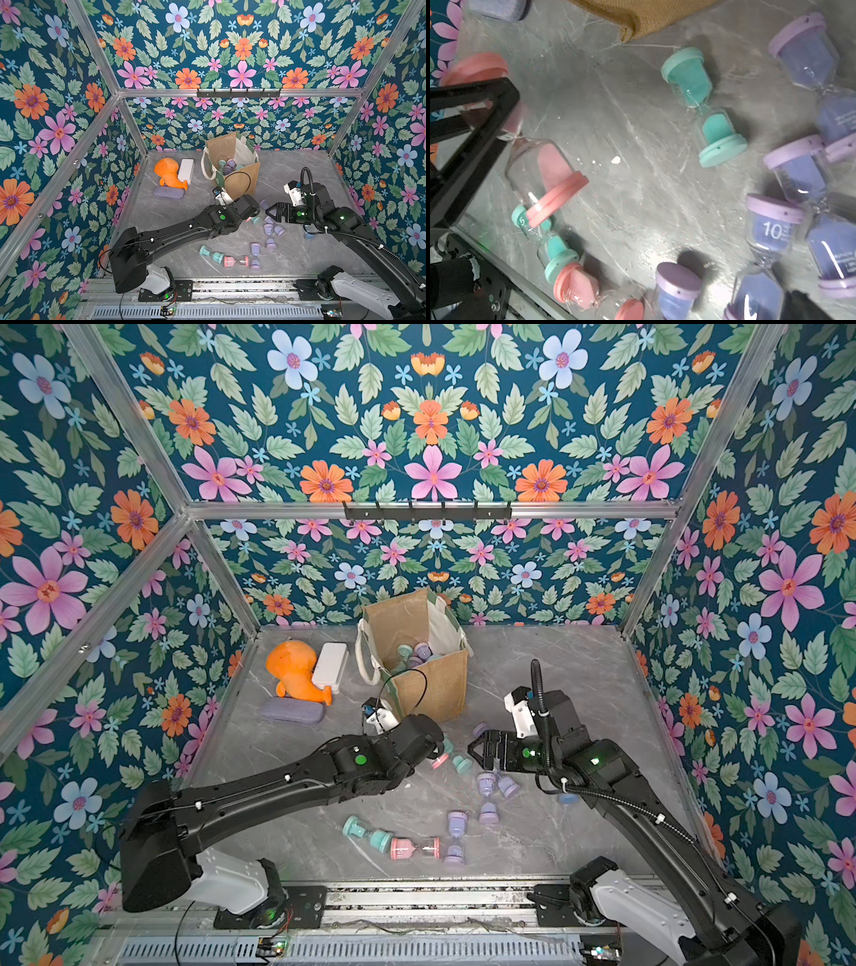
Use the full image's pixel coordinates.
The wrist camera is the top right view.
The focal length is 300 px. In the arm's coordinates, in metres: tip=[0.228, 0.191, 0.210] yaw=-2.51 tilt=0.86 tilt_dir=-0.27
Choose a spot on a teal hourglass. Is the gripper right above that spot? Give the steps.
Teal hourglass: at (703, 110)
Where the gripper would land: (756, 244)
Gap right in the picture ≈ -0.049 m
Gap up in the picture ≈ 0.114 m
Picture right, in the arm's axes = (cos(yaw), sin(yaw)) = (cos(-2.51), sin(-2.51)) = (-0.807, -0.590)
Picture up, in the arm's axes = (-sin(yaw), cos(yaw)) = (0.590, -0.807)
Move = gap right × picture right + gap up × picture up = -0.049 × (-0.807, -0.590) + 0.114 × (0.590, -0.807) = (0.107, -0.063) m
Goal = tip + move = (0.228, 0.191) + (0.107, -0.063) = (0.335, 0.128) m
Length of the move = √(0.107² + (-0.063)²) = 0.124 m
Lined up (within 0.02 m)? 0.124 ≥ 0.02, so no
